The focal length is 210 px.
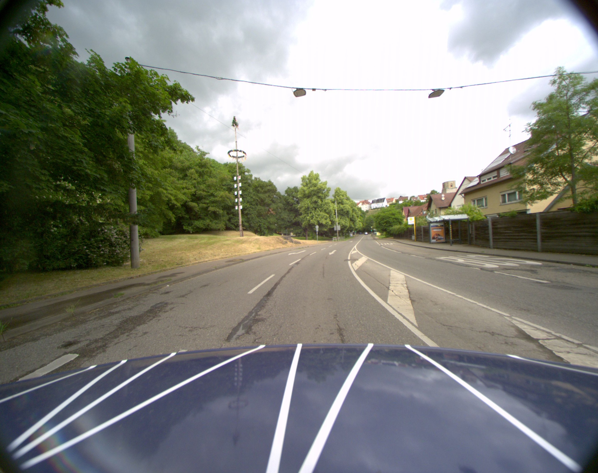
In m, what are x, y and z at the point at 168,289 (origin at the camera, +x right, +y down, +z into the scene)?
(-4.51, 1.73, 7.20)

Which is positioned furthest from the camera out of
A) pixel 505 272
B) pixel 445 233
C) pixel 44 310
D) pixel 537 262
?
pixel 445 233

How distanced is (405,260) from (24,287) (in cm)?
1667

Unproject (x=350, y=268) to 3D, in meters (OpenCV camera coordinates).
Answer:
(2.48, 1.47, 10.46)

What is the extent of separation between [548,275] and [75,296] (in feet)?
50.4

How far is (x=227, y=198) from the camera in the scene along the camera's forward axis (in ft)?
126

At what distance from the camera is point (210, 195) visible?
37766mm

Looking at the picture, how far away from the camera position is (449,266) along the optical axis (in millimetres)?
10240

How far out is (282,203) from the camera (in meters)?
61.4

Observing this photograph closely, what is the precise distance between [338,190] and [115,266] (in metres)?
56.5

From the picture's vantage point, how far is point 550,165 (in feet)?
36.6

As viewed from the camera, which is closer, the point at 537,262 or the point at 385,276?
the point at 385,276

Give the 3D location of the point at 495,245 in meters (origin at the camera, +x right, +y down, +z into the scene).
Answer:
(12.80, 0.42, 13.77)

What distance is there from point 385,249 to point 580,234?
1337 centimetres

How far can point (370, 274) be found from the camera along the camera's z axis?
8704 mm

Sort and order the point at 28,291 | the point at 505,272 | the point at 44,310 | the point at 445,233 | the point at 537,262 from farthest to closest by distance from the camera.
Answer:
the point at 445,233
the point at 537,262
the point at 505,272
the point at 28,291
the point at 44,310

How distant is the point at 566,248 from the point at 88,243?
2254 centimetres

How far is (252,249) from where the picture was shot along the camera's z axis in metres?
21.4

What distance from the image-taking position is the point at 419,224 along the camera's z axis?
96.4 feet

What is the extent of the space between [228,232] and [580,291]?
42568mm

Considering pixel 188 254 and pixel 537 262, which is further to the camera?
pixel 188 254

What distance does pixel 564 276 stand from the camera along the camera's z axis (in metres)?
7.05
